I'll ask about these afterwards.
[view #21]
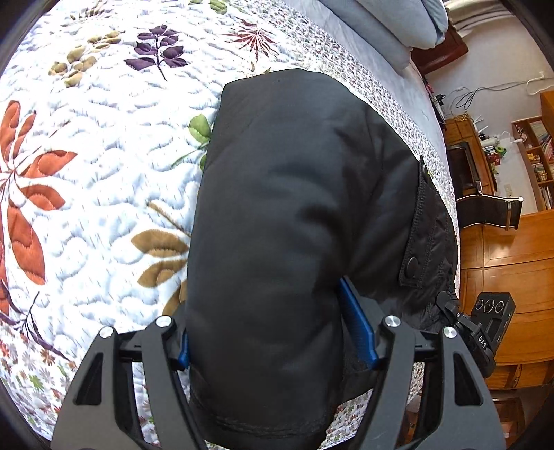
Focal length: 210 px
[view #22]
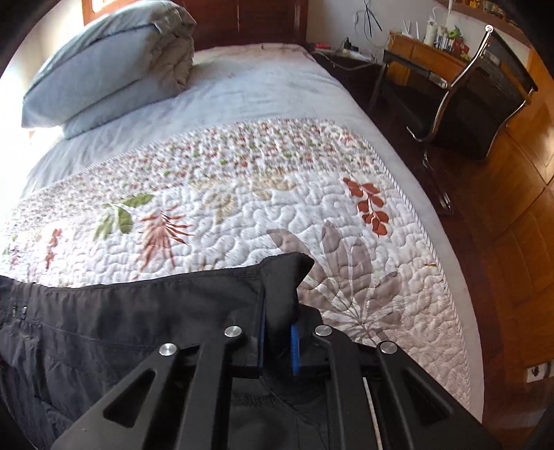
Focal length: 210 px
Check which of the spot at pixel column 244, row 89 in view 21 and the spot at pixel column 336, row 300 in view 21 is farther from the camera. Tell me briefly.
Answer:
That's the spot at pixel column 244, row 89 in view 21.
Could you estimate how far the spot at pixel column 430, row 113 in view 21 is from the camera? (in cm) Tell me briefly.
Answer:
73.2 cm from the camera.
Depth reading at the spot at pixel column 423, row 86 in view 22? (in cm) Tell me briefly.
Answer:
Around 83.6 cm.
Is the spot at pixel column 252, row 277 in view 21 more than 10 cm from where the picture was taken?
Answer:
nope
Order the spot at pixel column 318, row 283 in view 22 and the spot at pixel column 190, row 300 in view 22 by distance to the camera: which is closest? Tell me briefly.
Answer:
It looks like the spot at pixel column 190, row 300 in view 22 is nearer.
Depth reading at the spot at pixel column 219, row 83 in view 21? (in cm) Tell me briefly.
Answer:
Depth: 16.7 cm.
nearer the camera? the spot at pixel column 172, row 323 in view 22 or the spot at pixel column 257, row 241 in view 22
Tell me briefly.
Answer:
Going with the spot at pixel column 172, row 323 in view 22.
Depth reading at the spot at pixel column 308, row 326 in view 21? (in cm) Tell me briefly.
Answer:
It's about 8.2 cm away.
